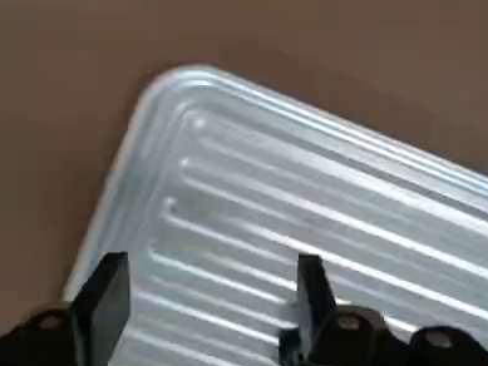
[request] I need the offset from my fingertips to the tray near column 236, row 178 along my own left/right, up/down and forward/back axes. A rough figure will do.
[reply] 0 inches to the right, 0 inches up and 3 inches forward
